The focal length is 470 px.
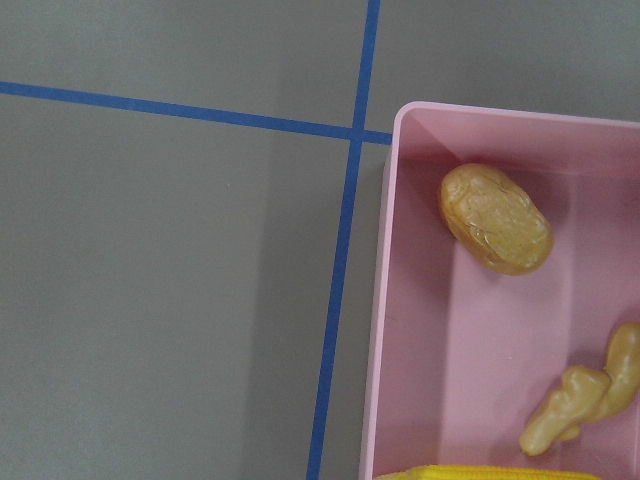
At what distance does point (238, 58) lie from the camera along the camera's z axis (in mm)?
392

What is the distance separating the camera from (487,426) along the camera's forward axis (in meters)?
0.374

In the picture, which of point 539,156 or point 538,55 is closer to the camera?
point 539,156

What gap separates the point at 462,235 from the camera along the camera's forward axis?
0.352 m

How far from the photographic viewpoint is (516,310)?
38.0 cm

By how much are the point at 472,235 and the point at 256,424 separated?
225mm

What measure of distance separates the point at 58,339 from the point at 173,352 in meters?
0.094

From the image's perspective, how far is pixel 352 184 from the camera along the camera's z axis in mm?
388

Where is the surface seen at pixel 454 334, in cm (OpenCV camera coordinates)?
(10.9, 7.5, 37.9)

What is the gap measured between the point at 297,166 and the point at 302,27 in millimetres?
119

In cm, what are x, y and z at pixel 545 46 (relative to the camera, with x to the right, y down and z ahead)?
(19.2, -16.8, 39.6)

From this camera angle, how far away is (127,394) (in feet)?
1.231

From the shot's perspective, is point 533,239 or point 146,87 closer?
point 533,239

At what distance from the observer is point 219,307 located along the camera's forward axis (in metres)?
0.380

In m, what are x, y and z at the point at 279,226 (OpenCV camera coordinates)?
(-0.034, -0.013, 0.385)

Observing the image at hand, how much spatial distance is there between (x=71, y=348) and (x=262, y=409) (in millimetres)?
163

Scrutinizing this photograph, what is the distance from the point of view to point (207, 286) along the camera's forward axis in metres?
0.381

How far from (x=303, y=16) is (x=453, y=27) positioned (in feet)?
0.420

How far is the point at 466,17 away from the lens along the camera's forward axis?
397 mm

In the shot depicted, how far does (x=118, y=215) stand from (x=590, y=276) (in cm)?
39.2
